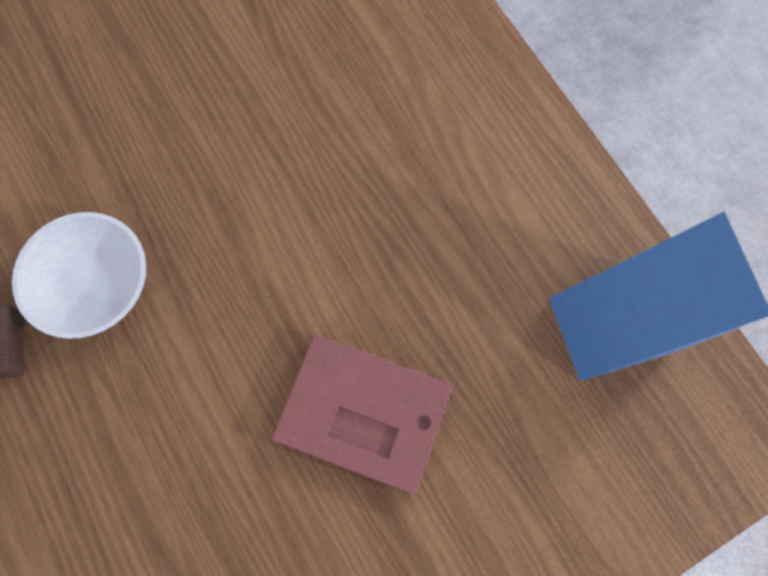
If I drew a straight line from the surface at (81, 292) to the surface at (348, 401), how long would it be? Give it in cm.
approximately 19.2 centimetres

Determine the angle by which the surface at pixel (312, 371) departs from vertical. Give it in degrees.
approximately 90°

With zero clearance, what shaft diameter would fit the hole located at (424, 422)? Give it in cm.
approximately 0.9 centimetres

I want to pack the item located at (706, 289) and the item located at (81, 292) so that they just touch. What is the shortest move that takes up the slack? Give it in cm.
approximately 26.5 centimetres

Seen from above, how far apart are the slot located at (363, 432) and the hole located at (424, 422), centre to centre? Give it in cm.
approximately 3.8 centimetres

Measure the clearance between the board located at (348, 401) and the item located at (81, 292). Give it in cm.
approximately 11.1 centimetres

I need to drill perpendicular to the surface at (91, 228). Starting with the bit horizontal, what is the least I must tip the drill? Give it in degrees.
approximately 36°

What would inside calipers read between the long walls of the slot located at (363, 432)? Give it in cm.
approximately 1.9 centimetres

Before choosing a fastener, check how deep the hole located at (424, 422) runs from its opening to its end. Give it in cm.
approximately 0.4 centimetres

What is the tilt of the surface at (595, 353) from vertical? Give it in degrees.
approximately 32°

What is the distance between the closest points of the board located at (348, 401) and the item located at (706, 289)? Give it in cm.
approximately 8.2 centimetres

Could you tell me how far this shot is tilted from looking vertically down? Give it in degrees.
approximately 16°

